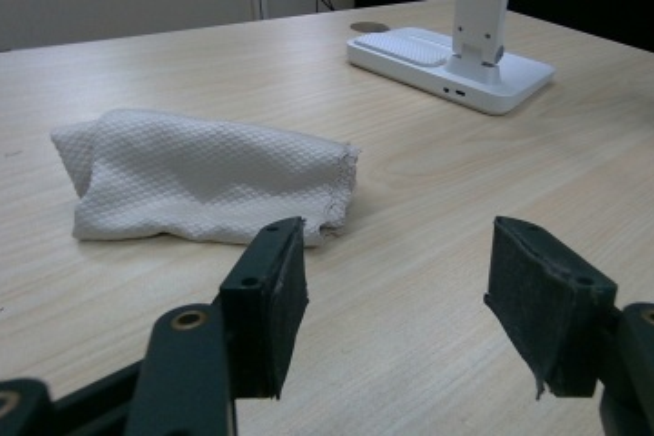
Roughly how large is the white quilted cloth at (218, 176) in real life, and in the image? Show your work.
True size ≈ 13.8 cm
Edge pixels: (70, 173), (355, 180)
Size in the image = √((355 − 70)² + (180 − 173)²) = 285 px
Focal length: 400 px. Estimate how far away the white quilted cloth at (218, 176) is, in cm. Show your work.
Depth = focal length × true size ÷ size in the image = 400 × 13.8 ÷ 285 = 19.4 cm
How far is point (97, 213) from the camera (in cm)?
18.1
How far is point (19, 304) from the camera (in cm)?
15.8
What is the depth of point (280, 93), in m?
0.32
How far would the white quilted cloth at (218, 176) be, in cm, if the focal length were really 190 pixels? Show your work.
Depth = focal length × true size ÷ size in the image = 190 × 13.8 ÷ 285 = 9.2 cm
